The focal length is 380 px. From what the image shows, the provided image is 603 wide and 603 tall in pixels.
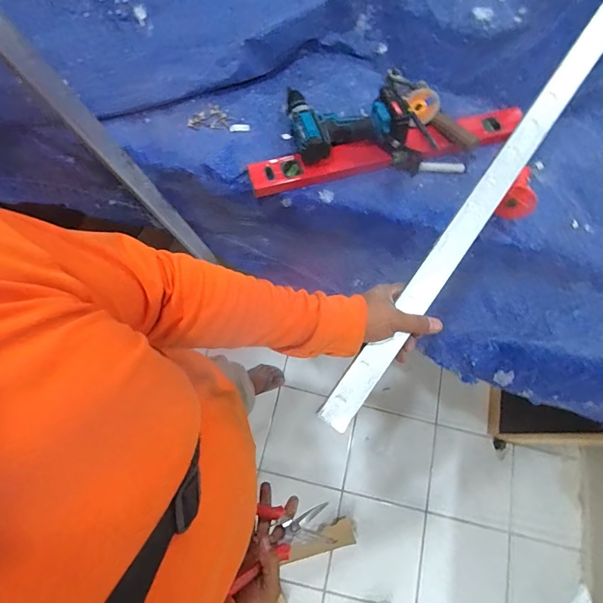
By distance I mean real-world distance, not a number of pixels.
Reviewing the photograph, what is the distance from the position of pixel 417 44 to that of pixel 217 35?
0.418 m

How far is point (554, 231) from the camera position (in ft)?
2.489

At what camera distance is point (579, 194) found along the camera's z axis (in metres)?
0.772

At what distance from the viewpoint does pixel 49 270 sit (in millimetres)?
220

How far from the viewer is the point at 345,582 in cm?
123.7

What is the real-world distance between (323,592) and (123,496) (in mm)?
1324

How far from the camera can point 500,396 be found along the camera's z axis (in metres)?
1.365

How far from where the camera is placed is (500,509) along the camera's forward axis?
1298 millimetres

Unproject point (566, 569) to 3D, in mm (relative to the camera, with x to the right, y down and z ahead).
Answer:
(878, 890, 1263)

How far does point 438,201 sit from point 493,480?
109.6 centimetres

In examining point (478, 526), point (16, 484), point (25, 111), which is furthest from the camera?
point (478, 526)

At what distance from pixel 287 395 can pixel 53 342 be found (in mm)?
1283

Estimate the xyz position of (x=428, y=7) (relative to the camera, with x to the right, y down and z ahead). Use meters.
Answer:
(0.259, -0.599, 0.774)

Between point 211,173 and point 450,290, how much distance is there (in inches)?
21.87

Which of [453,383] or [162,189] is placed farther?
[453,383]

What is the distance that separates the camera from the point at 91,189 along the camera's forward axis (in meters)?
0.860

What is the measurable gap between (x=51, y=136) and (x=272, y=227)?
0.469m

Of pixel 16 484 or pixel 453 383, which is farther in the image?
pixel 453 383

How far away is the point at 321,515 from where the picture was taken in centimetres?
129.9

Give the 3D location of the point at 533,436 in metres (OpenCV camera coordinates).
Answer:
(0.716, 0.417, 1.174)

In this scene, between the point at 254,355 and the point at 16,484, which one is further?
the point at 254,355

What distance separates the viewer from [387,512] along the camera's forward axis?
129.8 centimetres

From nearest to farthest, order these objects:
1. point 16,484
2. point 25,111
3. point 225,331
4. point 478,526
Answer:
point 16,484, point 225,331, point 25,111, point 478,526
